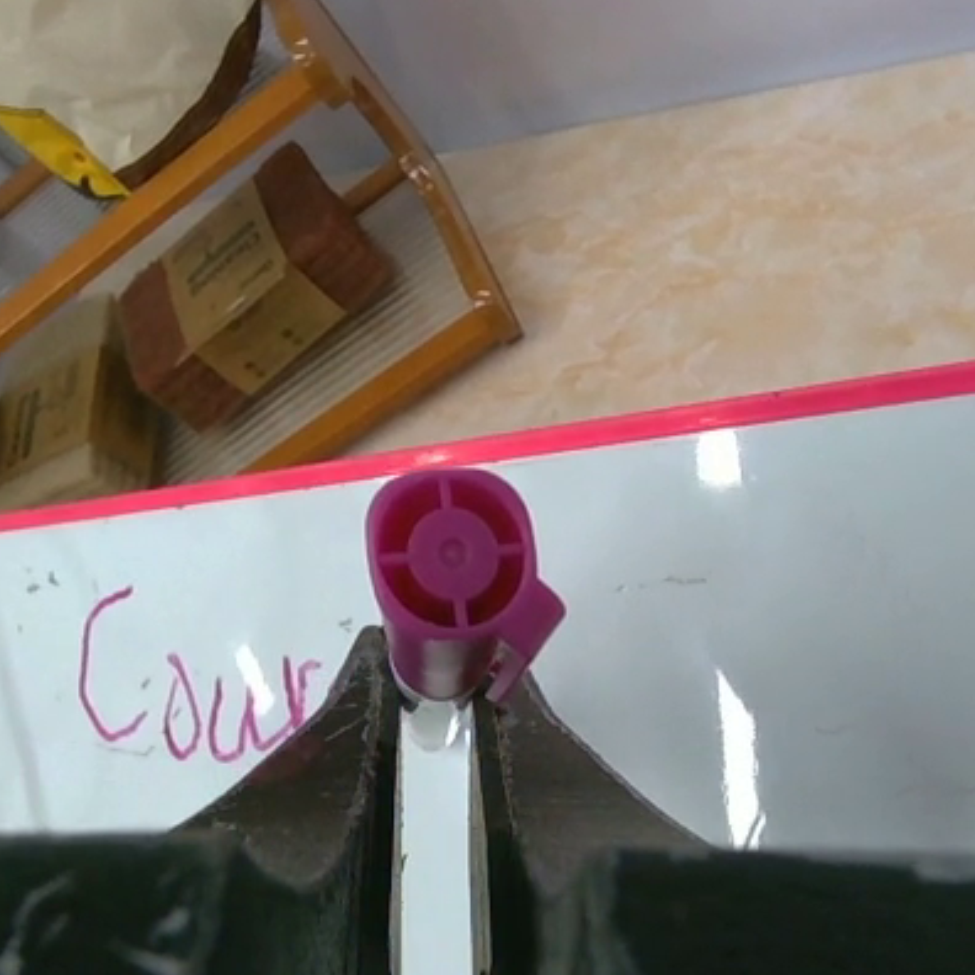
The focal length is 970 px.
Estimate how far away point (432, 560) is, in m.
0.089
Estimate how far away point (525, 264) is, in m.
0.522
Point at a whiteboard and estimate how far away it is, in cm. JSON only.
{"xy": [941, 619], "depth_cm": 17.1}
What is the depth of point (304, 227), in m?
0.515
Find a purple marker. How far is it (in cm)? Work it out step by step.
Position in the image: (469, 614)
Endpoints: (380, 606), (535, 567)
Size in pixels = √((535 − 380)² + (606 − 567)²) = 160 px
Actual size ≈ 1.5 cm
Depth = focal length × actual size / size in pixels = 970 × 1.5 / 160 = 9.1 cm
